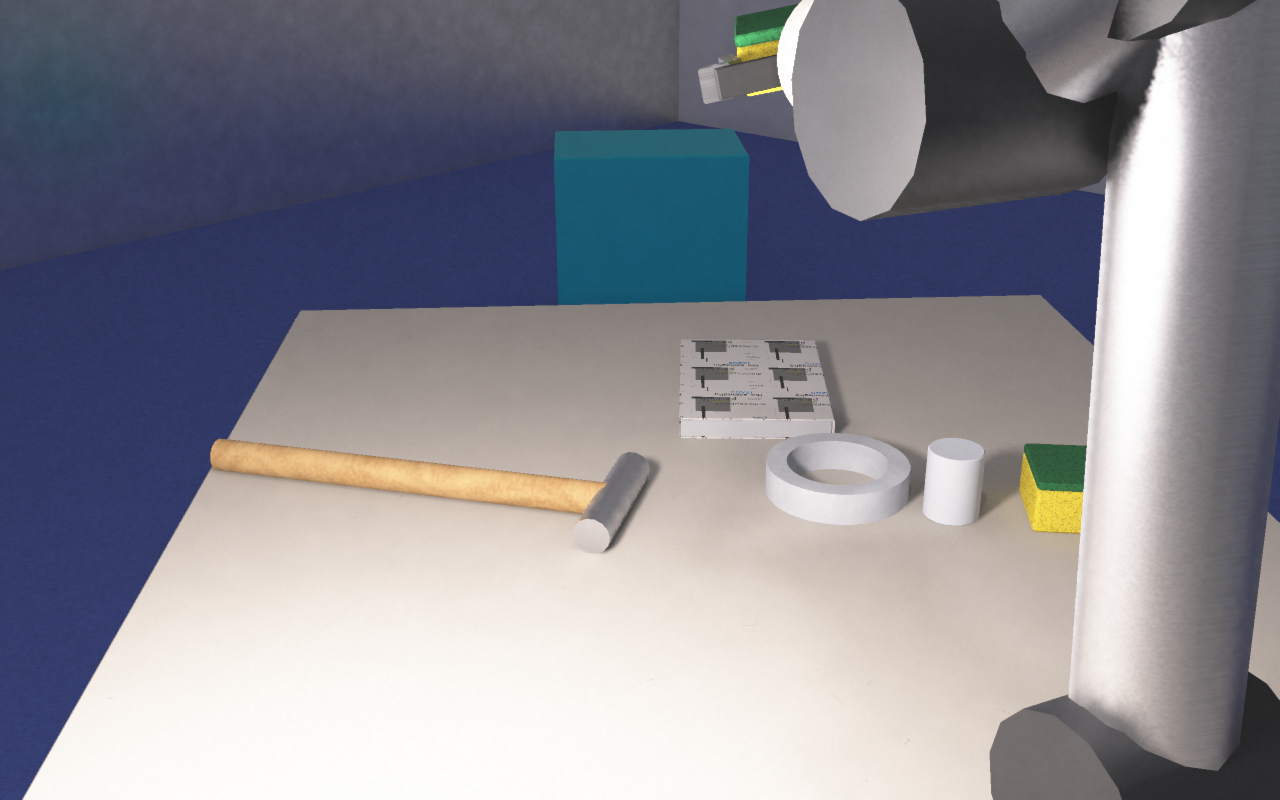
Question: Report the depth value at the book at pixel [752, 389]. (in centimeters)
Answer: That's 113 centimetres.

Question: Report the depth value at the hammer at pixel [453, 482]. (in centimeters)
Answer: That's 96 centimetres.

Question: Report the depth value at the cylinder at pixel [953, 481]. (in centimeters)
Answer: That's 92 centimetres.

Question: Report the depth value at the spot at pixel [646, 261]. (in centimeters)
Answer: That's 298 centimetres.

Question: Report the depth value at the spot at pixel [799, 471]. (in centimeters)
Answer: That's 101 centimetres.

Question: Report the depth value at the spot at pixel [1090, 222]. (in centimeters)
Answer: That's 393 centimetres.

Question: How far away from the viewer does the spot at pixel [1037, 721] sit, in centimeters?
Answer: That's 52 centimetres.

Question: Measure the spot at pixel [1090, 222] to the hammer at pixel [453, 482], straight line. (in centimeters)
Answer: I get 337 centimetres.

